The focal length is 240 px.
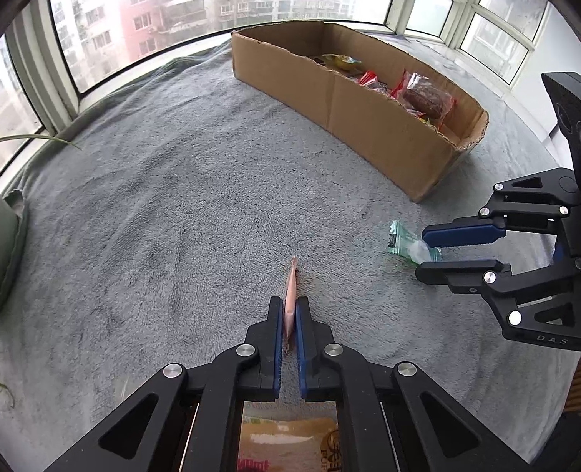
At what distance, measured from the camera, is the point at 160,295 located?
122mm

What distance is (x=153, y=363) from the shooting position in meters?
0.10

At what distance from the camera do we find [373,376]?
0.07 m

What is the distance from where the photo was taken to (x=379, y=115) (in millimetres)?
141

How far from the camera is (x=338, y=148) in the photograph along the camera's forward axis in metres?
0.19

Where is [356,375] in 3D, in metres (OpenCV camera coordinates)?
(0.021, 0.043, 0.063)

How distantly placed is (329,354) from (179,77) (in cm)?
33.9

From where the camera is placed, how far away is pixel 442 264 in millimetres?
117

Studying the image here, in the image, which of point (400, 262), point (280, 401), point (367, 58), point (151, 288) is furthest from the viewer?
point (367, 58)

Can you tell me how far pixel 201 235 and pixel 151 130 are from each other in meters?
0.14

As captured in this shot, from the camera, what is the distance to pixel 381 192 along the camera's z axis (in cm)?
17.0

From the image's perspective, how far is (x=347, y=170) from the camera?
6.96 inches

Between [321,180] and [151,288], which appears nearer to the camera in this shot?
[151,288]

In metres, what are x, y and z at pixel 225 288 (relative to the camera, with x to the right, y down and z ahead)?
(-0.037, 0.029, 0.128)

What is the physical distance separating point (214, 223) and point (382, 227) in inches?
4.41

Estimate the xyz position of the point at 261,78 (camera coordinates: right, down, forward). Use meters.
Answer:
(-0.029, -0.161, 0.202)

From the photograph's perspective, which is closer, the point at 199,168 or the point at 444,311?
the point at 444,311

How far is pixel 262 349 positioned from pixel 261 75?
237 millimetres

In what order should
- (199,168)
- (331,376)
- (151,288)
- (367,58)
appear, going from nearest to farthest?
1. (331,376)
2. (151,288)
3. (199,168)
4. (367,58)

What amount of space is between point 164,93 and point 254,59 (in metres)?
0.12

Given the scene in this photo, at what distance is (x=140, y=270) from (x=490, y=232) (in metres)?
0.22

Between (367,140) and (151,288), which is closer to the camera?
(151,288)

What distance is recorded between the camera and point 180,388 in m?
0.06
